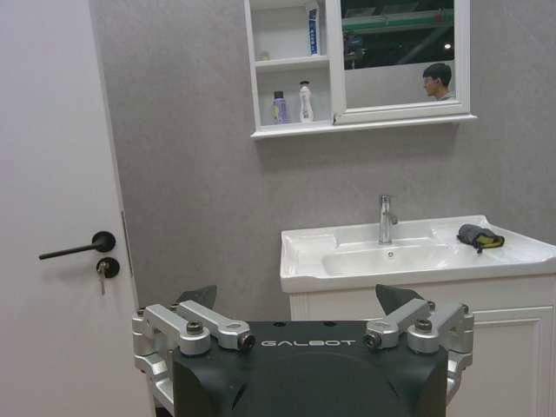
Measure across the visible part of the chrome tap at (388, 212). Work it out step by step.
True size ≈ 18.7 cm
Endpoints: (387, 244), (389, 196)
Apparent size = √((389 - 387)² + (244 - 196)²) = 48 px
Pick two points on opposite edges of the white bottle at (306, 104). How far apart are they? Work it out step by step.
True size ≈ 14.7 cm
Endpoints: (306, 81), (306, 122)
Apparent size = 122 - 81 = 41 px
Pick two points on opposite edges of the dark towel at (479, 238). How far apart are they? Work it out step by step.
True size ≈ 13.1 cm
Endpoints: (460, 228), (495, 247)
Apparent size = √((495 - 460)² + (247 - 228)²) = 40 px
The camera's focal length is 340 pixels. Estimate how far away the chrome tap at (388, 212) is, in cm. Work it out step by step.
Depth = focal length · true size / apparent size = 340 · 18.7 / 48 = 132.5 cm
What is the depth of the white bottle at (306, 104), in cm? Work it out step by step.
Depth = focal length · true size / apparent size = 340 · 14.7 / 41 = 121.9 cm
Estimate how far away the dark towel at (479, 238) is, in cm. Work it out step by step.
Depth = focal length · true size / apparent size = 340 · 13.1 / 40 = 111.3 cm
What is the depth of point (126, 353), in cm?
86.7
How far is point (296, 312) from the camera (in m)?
0.94
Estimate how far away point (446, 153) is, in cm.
131.6
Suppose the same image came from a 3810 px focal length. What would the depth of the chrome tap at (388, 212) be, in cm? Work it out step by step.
Depth = focal length · true size / apparent size = 3810 · 18.7 / 48 = 1484.3 cm
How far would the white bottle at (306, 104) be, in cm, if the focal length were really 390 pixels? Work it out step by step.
Depth = focal length · true size / apparent size = 390 · 14.7 / 41 = 139.8 cm
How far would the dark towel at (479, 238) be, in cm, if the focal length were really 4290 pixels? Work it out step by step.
Depth = focal length · true size / apparent size = 4290 · 13.1 / 40 = 1405.0 cm
